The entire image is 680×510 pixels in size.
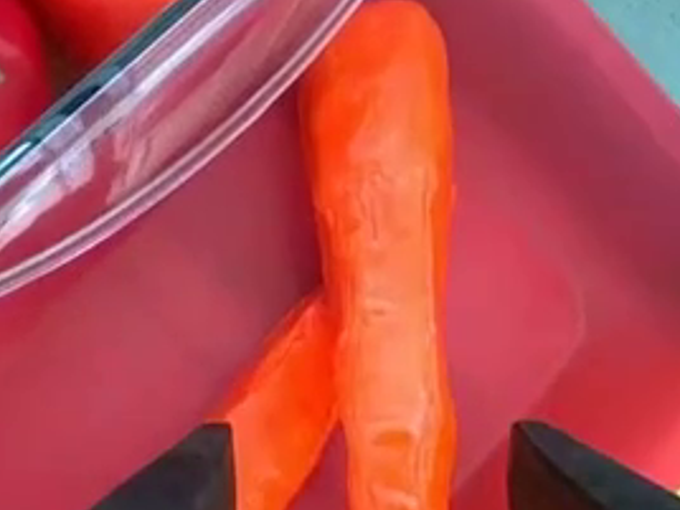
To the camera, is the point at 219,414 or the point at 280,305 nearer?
the point at 219,414

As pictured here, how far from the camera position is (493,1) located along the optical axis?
187 millimetres

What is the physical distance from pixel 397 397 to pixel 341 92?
6.8 centimetres

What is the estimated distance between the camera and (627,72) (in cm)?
17.9

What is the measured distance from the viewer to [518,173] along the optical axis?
0.227 meters

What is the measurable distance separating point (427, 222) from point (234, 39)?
0.075m

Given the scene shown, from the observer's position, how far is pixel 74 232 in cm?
11.1

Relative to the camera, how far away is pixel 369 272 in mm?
177

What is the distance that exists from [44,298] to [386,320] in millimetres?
85

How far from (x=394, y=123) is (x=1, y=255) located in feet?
0.337

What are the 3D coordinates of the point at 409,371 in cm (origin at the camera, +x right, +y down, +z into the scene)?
(1.4, 2.4, 17.1)

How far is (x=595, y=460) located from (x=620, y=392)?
124 mm

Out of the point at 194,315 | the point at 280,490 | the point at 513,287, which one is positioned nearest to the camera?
the point at 280,490

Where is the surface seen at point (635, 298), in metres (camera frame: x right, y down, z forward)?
(0.077, 0.012, 0.221)

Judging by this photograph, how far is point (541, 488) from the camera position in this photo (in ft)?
0.304

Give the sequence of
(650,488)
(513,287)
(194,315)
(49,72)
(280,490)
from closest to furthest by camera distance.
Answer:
1. (650,488)
2. (49,72)
3. (280,490)
4. (194,315)
5. (513,287)

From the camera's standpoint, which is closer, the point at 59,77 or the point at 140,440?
the point at 59,77

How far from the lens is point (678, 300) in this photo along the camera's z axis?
0.673 ft

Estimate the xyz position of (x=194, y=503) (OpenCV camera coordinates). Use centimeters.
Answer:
(-1.4, 2.4, 7.8)

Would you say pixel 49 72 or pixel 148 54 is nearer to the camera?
pixel 148 54

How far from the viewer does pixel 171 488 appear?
81 millimetres

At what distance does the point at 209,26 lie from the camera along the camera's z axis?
0.120 meters

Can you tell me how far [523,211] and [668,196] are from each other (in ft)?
0.153
